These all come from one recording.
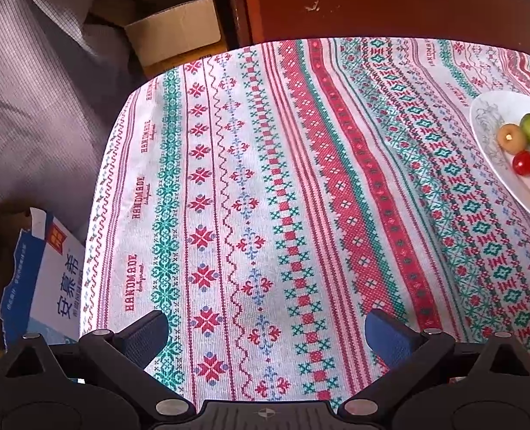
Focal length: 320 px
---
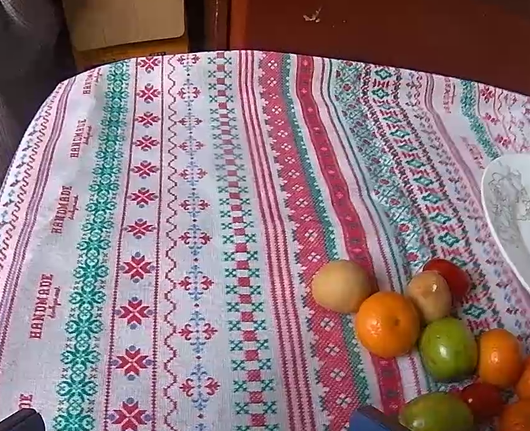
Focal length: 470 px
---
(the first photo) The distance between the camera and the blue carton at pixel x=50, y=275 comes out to 34.5 cm.
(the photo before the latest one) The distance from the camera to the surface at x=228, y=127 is 27.4 cm.
